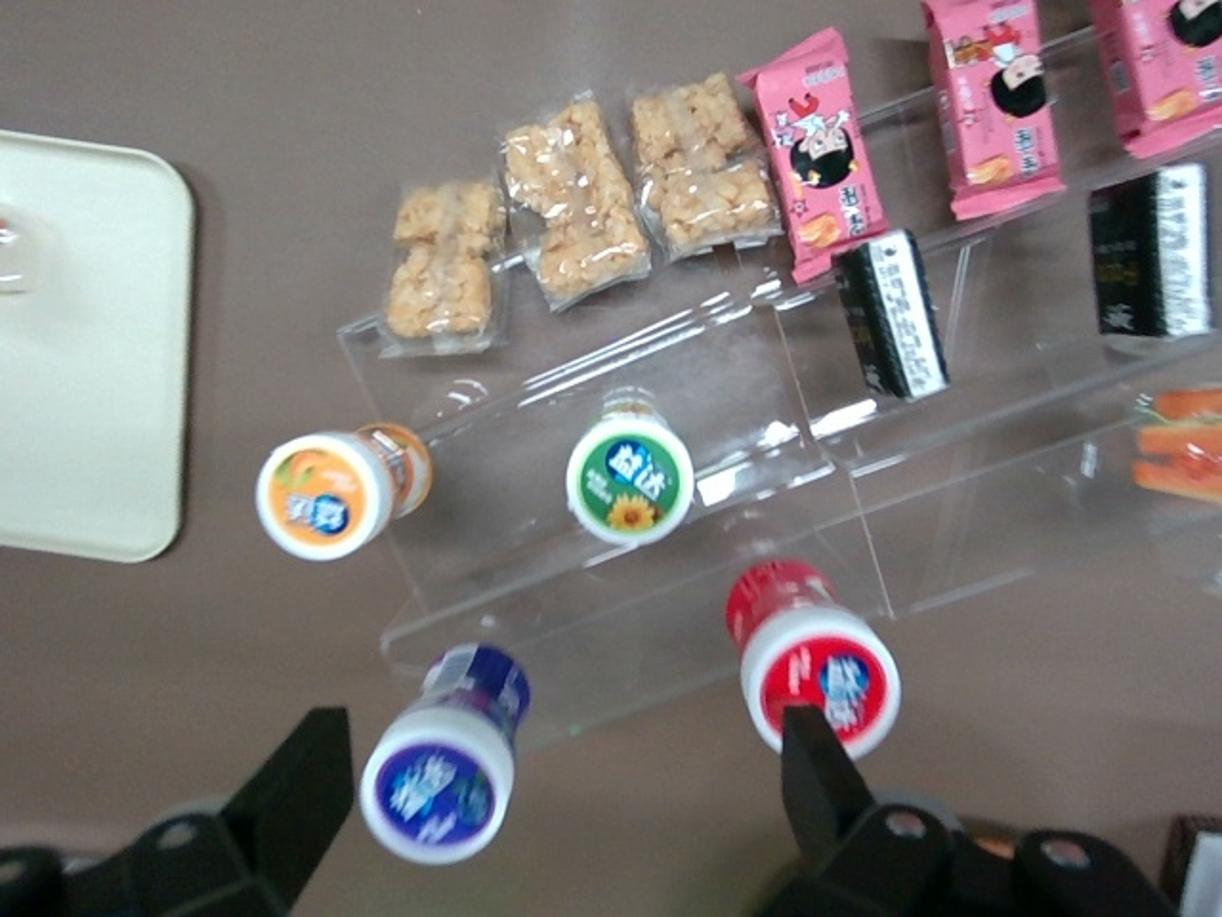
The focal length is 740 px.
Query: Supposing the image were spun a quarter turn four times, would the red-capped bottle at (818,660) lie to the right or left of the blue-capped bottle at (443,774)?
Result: Right
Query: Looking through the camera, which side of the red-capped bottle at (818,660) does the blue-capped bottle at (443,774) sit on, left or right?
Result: Left
